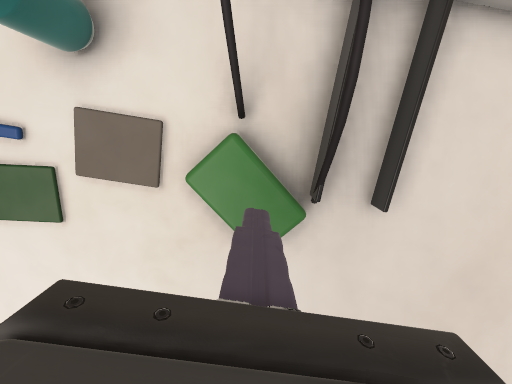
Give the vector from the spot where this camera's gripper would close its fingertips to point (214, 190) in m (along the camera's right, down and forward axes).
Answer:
(-0.045, -0.028, 0.052)

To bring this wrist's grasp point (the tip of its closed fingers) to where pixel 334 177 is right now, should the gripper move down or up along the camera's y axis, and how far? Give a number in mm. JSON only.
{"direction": "up", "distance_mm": 44}

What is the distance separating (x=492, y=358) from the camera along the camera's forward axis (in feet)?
1.153

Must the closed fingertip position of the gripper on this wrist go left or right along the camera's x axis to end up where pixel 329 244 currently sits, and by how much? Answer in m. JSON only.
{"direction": "right", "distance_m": 0.098}

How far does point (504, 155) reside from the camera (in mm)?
278

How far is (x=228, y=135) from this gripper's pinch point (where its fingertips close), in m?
0.101

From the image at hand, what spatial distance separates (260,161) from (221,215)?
7.6 centimetres

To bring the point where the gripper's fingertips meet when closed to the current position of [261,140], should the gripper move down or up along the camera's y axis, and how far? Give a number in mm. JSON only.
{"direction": "up", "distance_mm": 87}

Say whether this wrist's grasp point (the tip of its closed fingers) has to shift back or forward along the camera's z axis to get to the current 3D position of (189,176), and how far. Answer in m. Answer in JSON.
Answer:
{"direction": "forward", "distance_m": 0.049}

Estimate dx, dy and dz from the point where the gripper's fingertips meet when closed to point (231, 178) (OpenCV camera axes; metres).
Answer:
(-0.026, -0.041, 0.049)

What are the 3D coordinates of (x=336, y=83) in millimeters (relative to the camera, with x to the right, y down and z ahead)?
(86, -116, 248)

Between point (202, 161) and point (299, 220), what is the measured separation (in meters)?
0.128

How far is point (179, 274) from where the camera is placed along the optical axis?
12.48 inches

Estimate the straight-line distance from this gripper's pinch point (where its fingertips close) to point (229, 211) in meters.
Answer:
0.065

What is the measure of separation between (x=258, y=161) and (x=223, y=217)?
7.6 cm

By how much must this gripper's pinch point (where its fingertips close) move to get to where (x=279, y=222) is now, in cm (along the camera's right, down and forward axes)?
(2.8, 0.9, 6.1)

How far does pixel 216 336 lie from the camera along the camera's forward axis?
6.1cm

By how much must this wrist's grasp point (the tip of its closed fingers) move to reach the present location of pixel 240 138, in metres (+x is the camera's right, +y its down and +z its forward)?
(-0.016, -0.084, 0.042)

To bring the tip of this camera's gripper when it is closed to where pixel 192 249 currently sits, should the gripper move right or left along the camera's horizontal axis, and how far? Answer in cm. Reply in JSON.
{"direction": "left", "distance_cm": 8.3}

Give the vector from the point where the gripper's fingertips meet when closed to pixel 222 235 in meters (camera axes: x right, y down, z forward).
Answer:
(-0.043, 0.031, 0.096)
